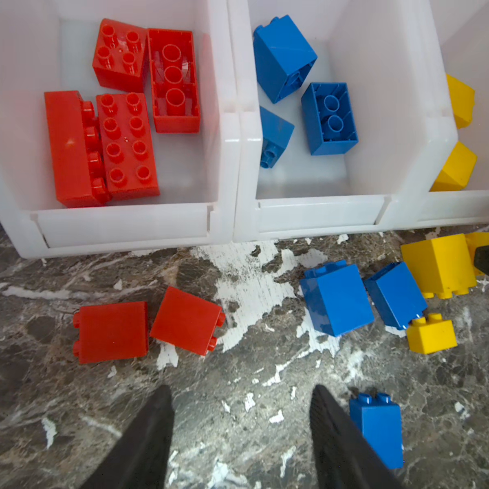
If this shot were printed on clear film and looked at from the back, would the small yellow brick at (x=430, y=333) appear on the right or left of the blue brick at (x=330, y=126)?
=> left
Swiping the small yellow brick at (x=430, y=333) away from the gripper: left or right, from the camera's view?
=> right
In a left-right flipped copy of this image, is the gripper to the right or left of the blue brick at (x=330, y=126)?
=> right
